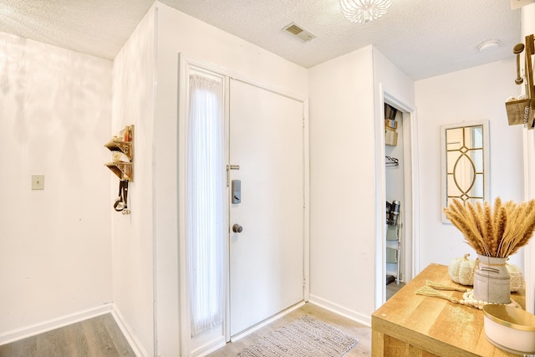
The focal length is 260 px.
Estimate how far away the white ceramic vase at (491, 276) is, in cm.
98.5
